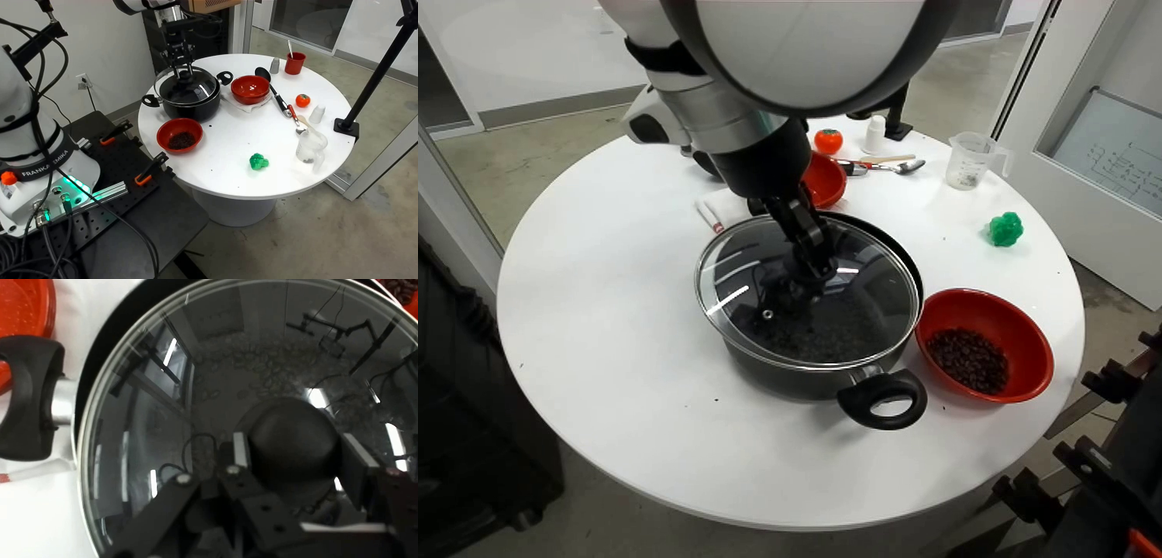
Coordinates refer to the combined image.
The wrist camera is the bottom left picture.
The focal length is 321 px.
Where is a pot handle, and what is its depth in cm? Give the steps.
Position in the image: (34, 399)
Edges: (0, 457), (12, 335)
Size in pixels = √((12 - 0)² + (457 - 335)²) = 123 px
Real size ≈ 8.2 cm
Depth = focal length · real size / size in pixels = 321 · 8.2 / 123 = 21.4 cm
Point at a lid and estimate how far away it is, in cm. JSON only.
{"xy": [275, 377], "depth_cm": 22.1}
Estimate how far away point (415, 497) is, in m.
0.10
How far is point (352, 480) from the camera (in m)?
0.15
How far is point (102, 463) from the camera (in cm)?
20.6
